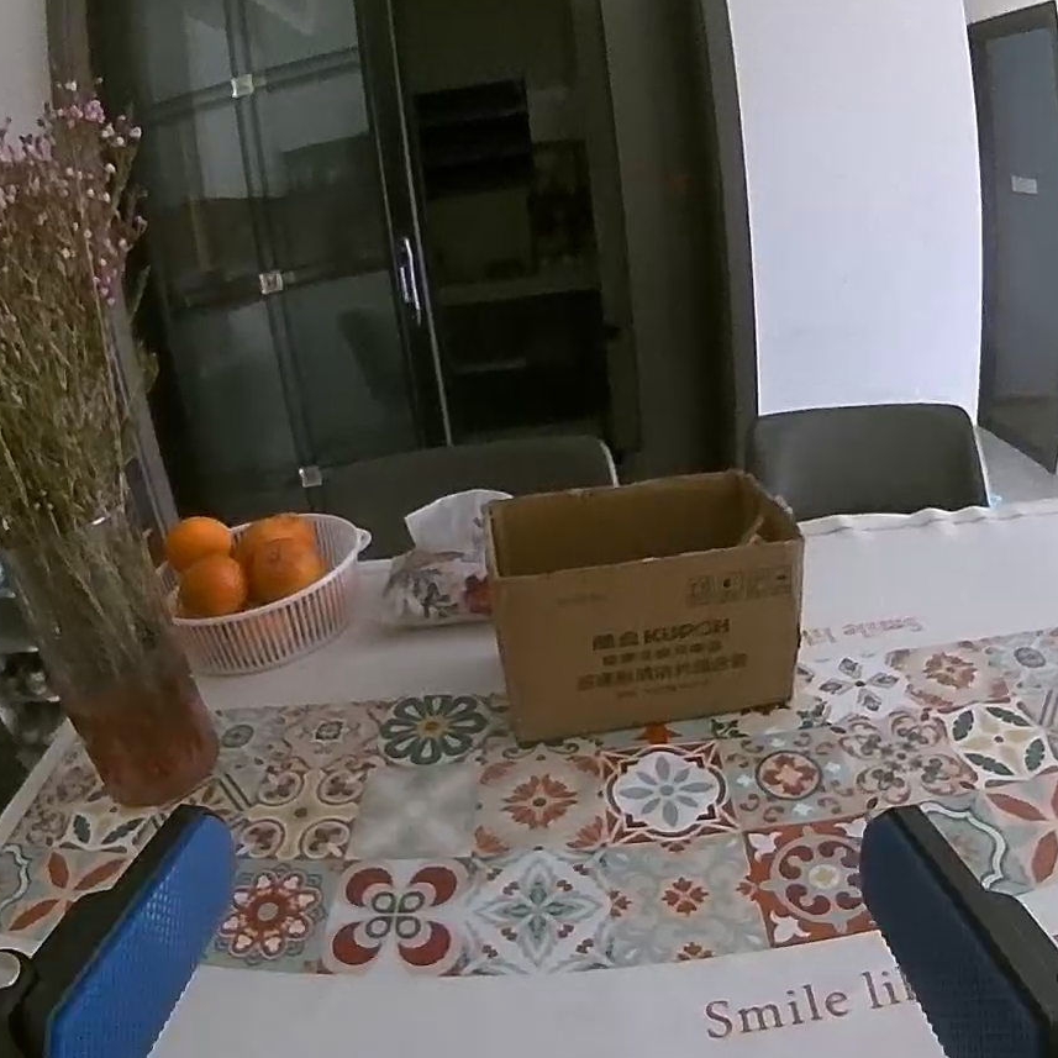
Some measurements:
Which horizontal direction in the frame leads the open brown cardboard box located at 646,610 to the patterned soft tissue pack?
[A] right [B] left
[B] left

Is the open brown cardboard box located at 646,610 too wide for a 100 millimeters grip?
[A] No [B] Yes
[B] Yes

